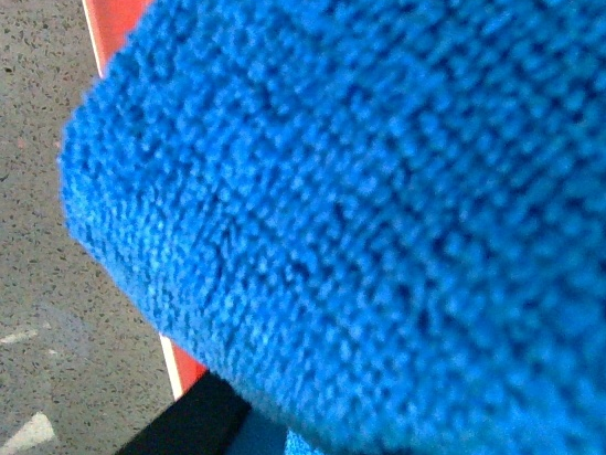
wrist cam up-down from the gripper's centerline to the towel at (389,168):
0.05 m up.
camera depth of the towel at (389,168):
0.05 m.
